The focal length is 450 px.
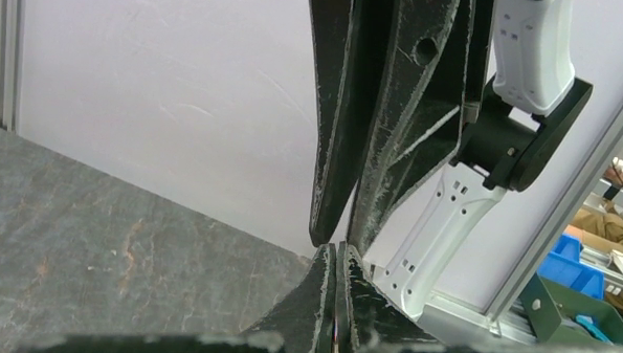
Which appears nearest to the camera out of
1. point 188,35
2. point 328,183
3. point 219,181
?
point 328,183

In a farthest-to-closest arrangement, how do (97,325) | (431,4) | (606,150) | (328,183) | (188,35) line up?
(188,35) > (606,150) > (97,325) > (328,183) > (431,4)

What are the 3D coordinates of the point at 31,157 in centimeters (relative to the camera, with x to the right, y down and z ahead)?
(-49.1, -3.2, 83.1)

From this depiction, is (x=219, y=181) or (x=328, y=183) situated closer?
(x=328, y=183)

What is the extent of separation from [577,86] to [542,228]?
0.410 meters

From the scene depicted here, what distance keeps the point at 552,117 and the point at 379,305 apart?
0.411m

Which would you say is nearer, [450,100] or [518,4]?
[450,100]

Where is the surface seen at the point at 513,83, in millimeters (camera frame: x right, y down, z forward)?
(189, -87, 413)

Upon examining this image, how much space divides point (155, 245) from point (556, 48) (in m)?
0.619

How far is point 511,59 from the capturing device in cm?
38.6

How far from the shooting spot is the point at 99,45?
2.762 ft

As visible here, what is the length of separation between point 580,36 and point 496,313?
51.1cm

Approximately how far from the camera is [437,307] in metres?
0.822

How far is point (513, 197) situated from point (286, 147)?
41.1 cm

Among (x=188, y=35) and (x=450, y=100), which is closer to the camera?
(x=450, y=100)

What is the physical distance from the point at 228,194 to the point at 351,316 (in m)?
0.819

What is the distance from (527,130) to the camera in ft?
1.472

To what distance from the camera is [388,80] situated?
0.527 ft

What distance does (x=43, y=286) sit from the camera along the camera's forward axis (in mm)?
590

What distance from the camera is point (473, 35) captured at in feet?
0.583

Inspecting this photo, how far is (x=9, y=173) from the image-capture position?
30.33 inches

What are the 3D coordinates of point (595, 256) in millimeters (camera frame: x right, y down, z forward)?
(835, 234, 1258)

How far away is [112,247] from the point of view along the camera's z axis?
69.3 centimetres
